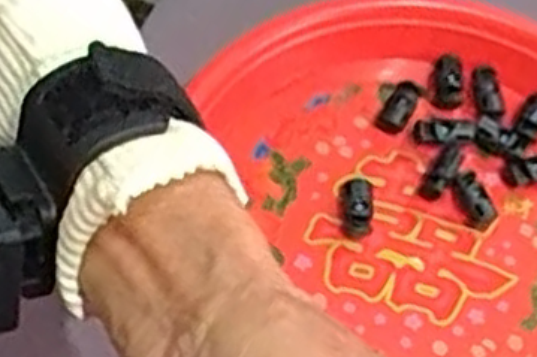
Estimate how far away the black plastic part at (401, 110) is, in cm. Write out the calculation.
Edge pixels: (412, 82), (384, 132)
Physical size ~ 2.8 cm
Size in pixels = sqrt((412 - 384)**2 + (132 - 82)**2) = 57 px
Focal length ~ 970 px
Distance from the camera = focal length * physical size / size in pixels = 970 * 2.8 / 57 = 47.6 cm
